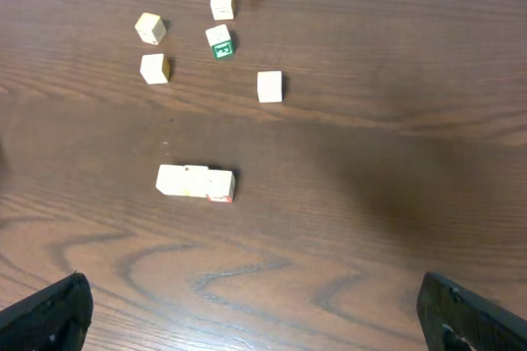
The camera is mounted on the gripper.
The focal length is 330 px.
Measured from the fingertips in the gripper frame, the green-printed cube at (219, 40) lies 4.5 centimeters left, 6.0 centimeters up and 42.7 centimeters forward.
